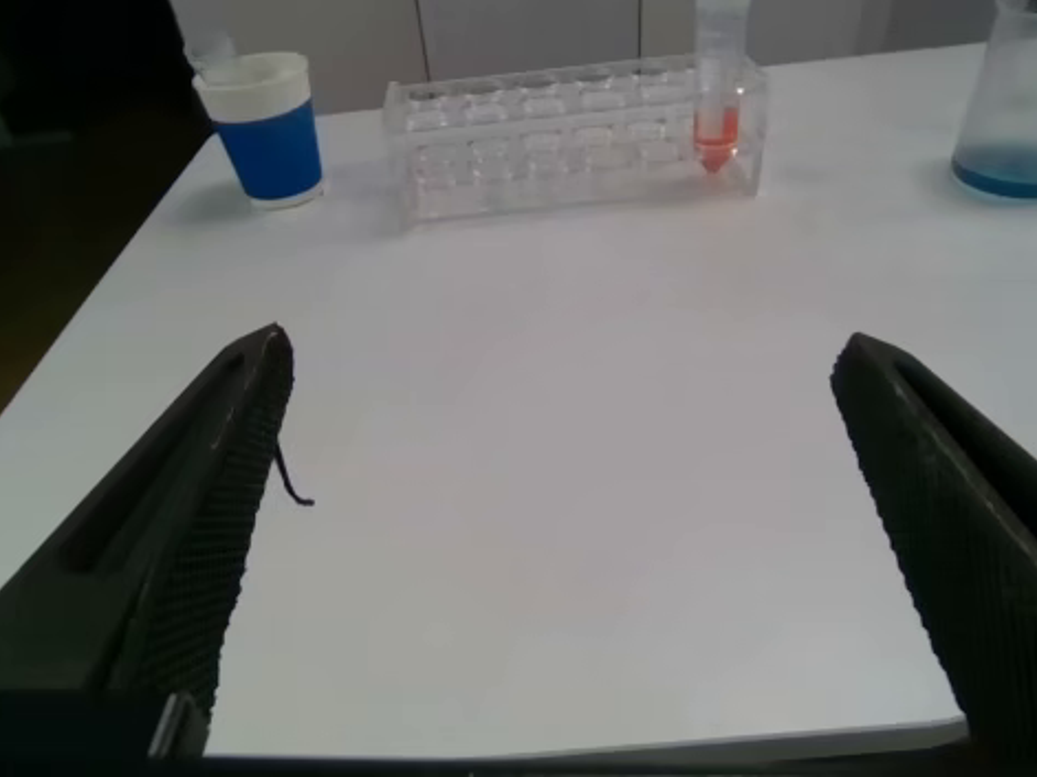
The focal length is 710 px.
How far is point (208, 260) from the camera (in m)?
0.47
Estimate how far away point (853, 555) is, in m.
0.26
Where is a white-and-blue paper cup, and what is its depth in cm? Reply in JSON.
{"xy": [256, 102], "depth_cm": 46.5}
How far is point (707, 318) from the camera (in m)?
0.37
